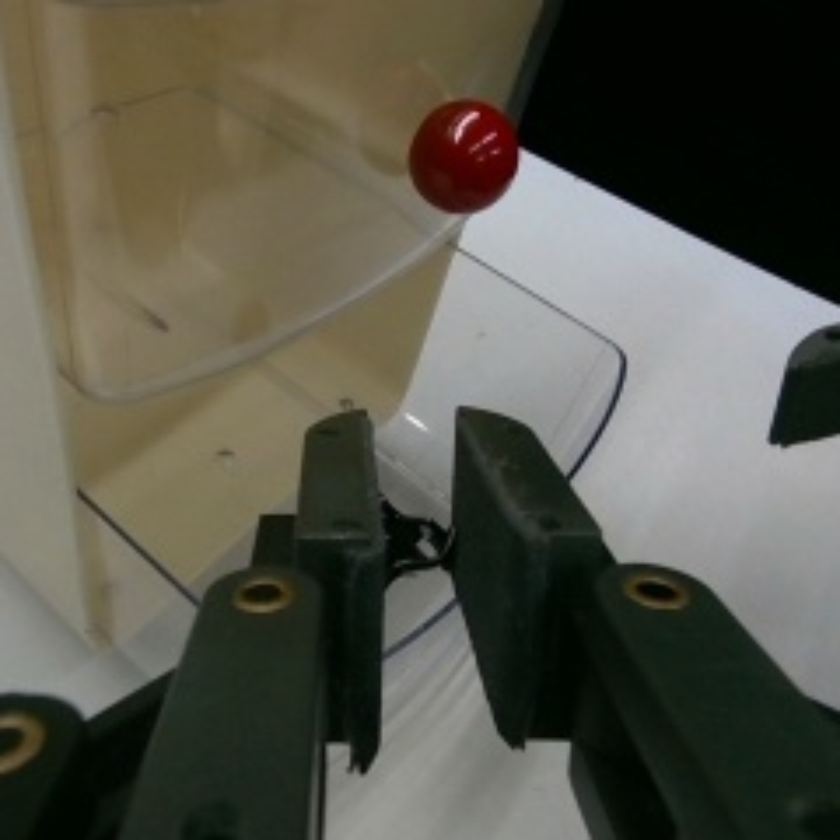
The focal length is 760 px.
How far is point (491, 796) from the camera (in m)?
0.191
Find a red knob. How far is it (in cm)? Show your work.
Pixel: (467, 145)
Edge pixels: (463, 103), (463, 211)
Size in pixels = 211 - 103 = 108 px
Real size ≈ 1.6 cm
Depth = focal length * real size / size in pixels = 760 * 1.6 / 108 = 11.3 cm
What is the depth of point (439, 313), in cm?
23.1
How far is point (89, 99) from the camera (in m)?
0.083
